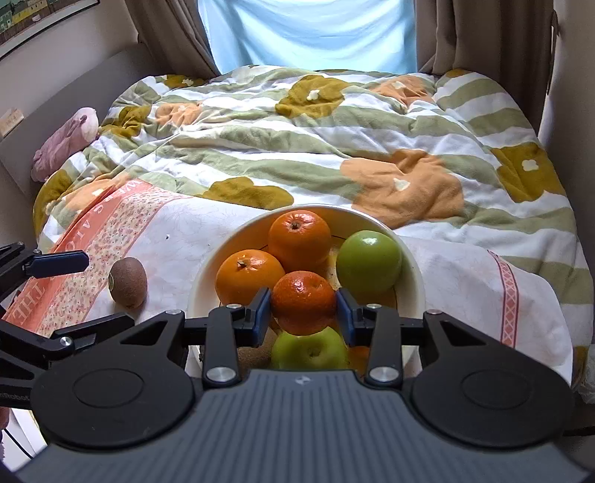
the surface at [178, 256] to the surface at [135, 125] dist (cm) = 98.5
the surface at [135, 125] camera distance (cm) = 97.0
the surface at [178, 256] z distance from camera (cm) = 31.2
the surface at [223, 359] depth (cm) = 6.5
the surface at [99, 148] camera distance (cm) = 88.2
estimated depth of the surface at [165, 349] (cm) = 6.5
